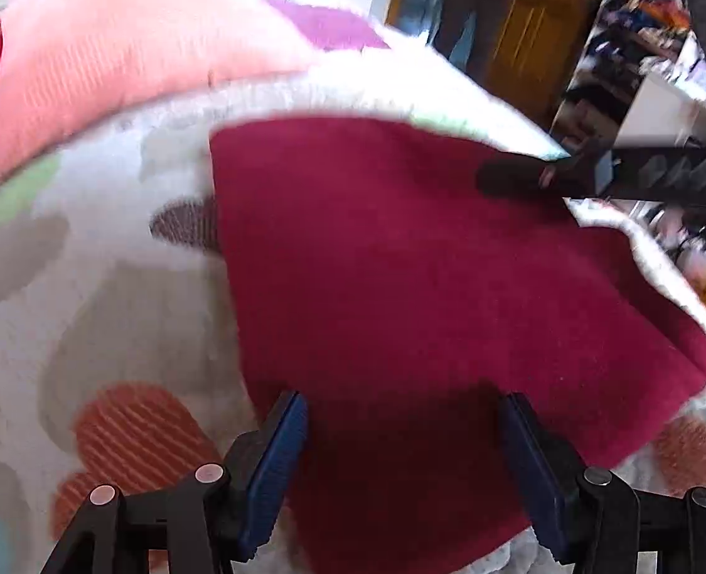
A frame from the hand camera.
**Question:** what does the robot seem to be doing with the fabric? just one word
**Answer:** folding

**Question:** How far is the cloth @ [439, 299] to the spot at pixel [551, 528]? Use inches. Reply in plain English.
**Answer:** Straight-line distance, the cloth @ [439, 299] to the spot at pixel [551, 528]: 4.1 in.

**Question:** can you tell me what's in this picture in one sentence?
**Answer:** a dark red cloth lies on a patterned bedspread with black gripper parts around it, a coral pillow behind, and a cluttered shelf in the background.

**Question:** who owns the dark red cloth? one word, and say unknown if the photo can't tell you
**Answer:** unknown

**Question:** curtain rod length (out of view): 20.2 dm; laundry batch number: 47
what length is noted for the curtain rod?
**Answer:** 20.2 dm

**Question:** I'd like the distance from the camera to the spot at pixel [84, 313]. Use inches. Answer in a sentence.
**Answer:** The range from the camera to the spot at pixel [84, 313] is 6.4 in.

**Question:** The spot at pixel [305, 161] or the cloth @ [439, 299], farther from camera? Answer in a sentence.
**Answer:** When the spot at pixel [305, 161] and the cloth @ [439, 299] are compared by camera distance, the farther is the spot at pixel [305, 161].

**Question:** does the spot at pixel [411, 208] sit closer to the lens than the spot at pixel [551, 528] does
(Y/N)
**Answer:** N.

